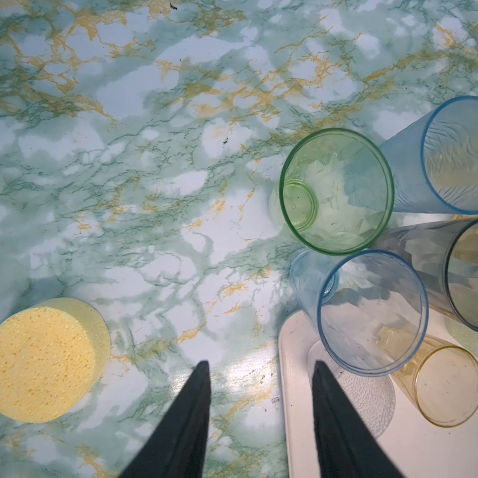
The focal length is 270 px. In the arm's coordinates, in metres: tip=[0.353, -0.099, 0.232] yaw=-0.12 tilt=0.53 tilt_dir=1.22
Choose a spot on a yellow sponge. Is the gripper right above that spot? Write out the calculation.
Yellow sponge: pixel (45, 354)
Going straight down, the gripper lands at: (231, 278)
Gap right in the picture: about -0.180 m
Gap up in the picture: about -0.059 m
Picture right, in the arm's axes = (cos(yaw), sin(yaw)) = (cos(-0.12), sin(-0.12)) = (0.993, -0.120)
Picture up, in the arm's axes = (-sin(yaw), cos(yaw)) = (0.120, 0.993)
Move = gap right * picture right + gap up * picture up = -0.180 * (0.993, -0.120) + (-0.059) * (0.120, 0.993) = (-0.186, -0.037) m
Target = tip + move = (0.353, -0.099) + (-0.186, -0.037) = (0.167, -0.136) m
Length of the move = sqrt((-0.186)^2 + (-0.037)^2) = 0.190 m
Lined up (within 0.02 m)? 0.190 >= 0.02, so no
